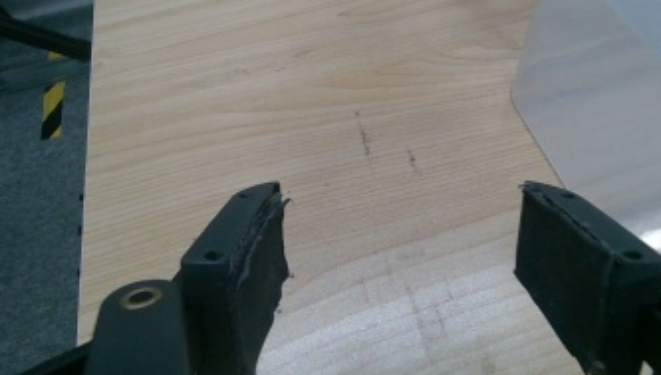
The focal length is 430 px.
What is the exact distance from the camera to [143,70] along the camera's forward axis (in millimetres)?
275

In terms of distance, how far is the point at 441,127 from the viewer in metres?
0.23

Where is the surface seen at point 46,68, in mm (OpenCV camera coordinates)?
(-757, -318, 1193)

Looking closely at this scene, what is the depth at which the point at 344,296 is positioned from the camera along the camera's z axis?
189 millimetres

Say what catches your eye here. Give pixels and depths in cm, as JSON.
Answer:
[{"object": "wall", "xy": [632, 100], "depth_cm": 14.0}]

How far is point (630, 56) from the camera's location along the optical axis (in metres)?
0.14

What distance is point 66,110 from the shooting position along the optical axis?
1114mm

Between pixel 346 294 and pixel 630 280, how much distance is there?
0.440ft

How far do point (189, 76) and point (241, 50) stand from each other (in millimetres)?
35

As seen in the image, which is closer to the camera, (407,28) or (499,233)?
(499,233)

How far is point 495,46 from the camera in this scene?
248mm

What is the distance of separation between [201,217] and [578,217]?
178 mm

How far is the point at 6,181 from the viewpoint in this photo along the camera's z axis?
103.6cm

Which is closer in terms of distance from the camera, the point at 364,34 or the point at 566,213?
the point at 566,213

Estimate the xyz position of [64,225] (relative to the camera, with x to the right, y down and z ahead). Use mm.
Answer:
(-569, 81, 956)

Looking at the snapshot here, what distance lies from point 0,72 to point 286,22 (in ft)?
4.20

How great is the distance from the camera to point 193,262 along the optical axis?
7.1 centimetres

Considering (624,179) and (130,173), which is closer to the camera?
(624,179)
